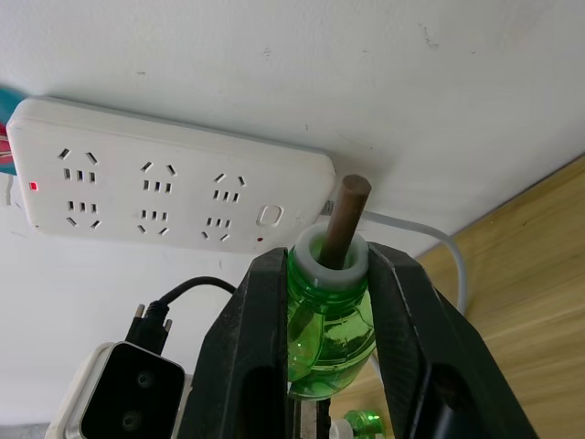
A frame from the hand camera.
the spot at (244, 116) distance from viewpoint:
21cm
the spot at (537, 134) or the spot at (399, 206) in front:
The spot at (537, 134)
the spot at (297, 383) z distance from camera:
11cm
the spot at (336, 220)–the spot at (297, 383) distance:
5cm
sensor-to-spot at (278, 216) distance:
24cm
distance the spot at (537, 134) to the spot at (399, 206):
11cm
